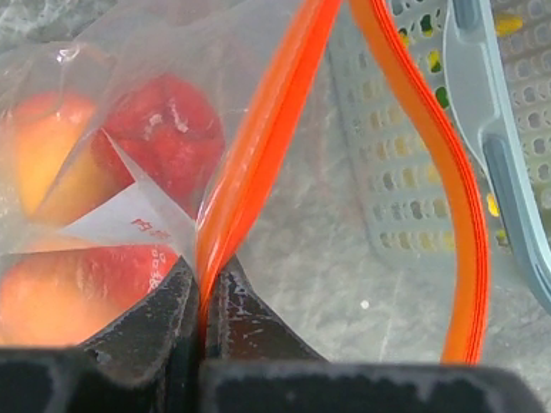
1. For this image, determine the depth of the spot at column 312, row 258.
Approximately 42.7 cm
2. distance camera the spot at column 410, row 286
Approximately 47.0 cm
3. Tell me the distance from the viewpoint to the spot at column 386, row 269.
Approximately 45.9 cm
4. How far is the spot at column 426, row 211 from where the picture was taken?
Approximately 37.3 cm
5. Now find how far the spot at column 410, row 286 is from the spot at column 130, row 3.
Approximately 30.9 cm
